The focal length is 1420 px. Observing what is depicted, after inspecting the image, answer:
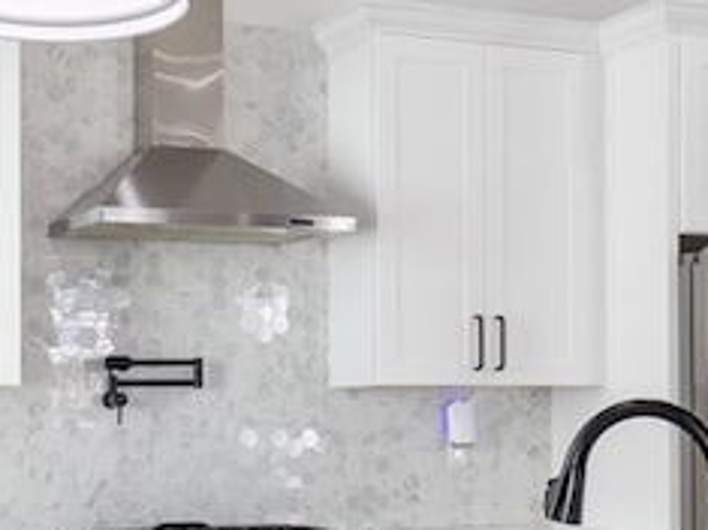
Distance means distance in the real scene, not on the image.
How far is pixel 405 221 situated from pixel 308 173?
387mm

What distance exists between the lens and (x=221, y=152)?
4.07 meters

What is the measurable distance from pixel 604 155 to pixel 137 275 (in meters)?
1.51

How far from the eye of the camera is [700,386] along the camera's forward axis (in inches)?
166

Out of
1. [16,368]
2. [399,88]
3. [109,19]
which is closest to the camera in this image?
[109,19]

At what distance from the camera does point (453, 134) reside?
14.4 ft

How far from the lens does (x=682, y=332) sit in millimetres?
4276

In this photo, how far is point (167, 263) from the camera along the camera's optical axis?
14.1 feet

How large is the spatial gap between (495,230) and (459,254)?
0.47 feet

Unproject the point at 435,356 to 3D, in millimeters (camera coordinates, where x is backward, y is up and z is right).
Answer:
(-4314, -279, 240)

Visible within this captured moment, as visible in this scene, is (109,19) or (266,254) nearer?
(109,19)

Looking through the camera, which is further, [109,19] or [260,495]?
[260,495]

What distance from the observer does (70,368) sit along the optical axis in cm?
413

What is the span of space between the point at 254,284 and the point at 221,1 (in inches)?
33.8

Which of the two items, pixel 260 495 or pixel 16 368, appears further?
pixel 260 495

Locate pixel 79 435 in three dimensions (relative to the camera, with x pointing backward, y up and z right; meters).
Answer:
(-4.12, -0.50, -0.81)

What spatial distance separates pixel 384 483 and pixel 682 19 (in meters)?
1.67

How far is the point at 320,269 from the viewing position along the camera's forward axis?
450 cm

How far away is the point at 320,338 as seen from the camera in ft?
14.7

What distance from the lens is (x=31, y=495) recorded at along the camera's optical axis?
4.04m

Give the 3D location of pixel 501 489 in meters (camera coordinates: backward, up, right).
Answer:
(-4.76, -0.75, 0.49)

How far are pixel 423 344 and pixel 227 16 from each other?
1.18 metres

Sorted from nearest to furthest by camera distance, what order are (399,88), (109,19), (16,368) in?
(109,19)
(16,368)
(399,88)
